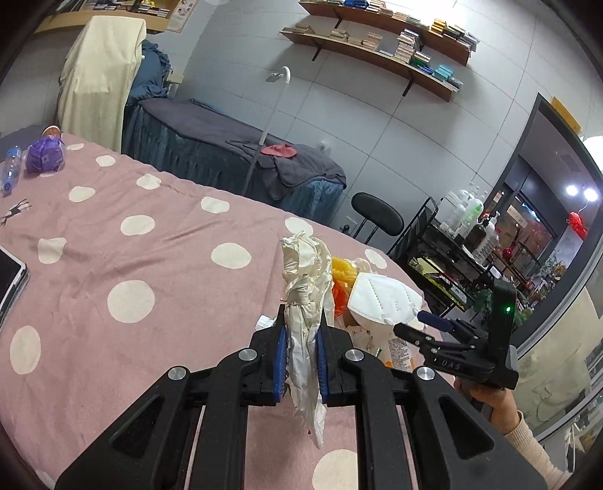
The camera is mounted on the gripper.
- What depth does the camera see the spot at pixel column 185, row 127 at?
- 101.9 cm
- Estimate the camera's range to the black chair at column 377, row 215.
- 117.7 cm
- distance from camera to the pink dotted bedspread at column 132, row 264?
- 27.7 cm
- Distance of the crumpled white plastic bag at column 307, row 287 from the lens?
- 11.9 cm
